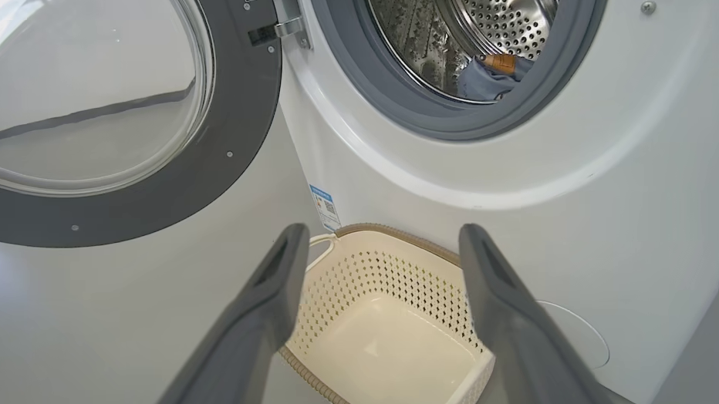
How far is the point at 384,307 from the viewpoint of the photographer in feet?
2.01

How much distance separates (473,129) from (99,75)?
39.5cm

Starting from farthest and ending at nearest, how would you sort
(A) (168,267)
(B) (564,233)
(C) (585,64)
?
(A) (168,267) → (B) (564,233) → (C) (585,64)

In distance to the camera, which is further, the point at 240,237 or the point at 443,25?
the point at 240,237

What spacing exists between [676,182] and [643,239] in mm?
61

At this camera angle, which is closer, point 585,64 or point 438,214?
point 585,64

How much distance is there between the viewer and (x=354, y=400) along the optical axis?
507 mm

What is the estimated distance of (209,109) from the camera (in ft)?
1.51

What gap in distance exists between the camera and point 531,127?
0.33m

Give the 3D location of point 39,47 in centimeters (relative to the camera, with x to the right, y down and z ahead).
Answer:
(-31.0, -14.9, 35.4)

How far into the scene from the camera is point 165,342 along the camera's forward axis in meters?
0.65

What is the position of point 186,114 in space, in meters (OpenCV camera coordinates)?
(-0.208, -0.105, 0.451)

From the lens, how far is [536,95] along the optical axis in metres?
0.31

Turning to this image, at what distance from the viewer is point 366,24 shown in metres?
0.48

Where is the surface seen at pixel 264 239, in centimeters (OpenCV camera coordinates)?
(-19.6, 7.8, 80.3)

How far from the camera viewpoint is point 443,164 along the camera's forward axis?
0.44m

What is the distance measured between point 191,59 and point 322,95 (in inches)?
6.92

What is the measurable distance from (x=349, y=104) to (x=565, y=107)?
11.06 inches

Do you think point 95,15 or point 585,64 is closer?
point 585,64

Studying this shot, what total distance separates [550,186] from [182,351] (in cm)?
59.0

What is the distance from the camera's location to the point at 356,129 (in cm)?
52.4

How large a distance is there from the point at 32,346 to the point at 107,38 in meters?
0.62

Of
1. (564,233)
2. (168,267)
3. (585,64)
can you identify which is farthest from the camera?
(168,267)
